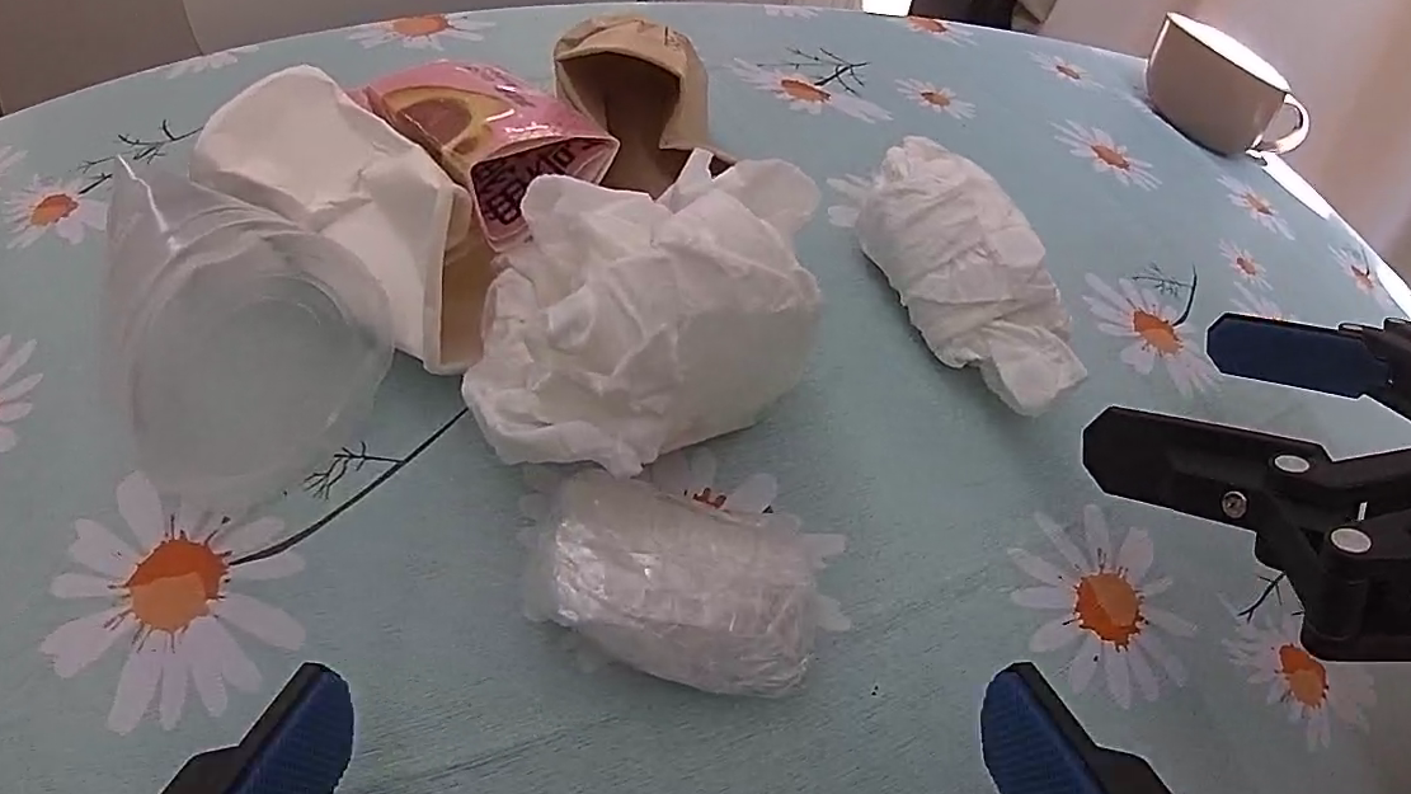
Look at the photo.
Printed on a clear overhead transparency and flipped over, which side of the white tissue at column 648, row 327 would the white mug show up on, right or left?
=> left
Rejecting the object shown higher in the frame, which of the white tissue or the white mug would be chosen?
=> the white tissue
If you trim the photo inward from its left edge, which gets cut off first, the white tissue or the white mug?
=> the white tissue
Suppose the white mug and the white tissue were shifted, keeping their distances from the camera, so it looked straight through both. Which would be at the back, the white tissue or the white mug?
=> the white mug
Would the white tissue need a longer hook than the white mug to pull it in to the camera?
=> no
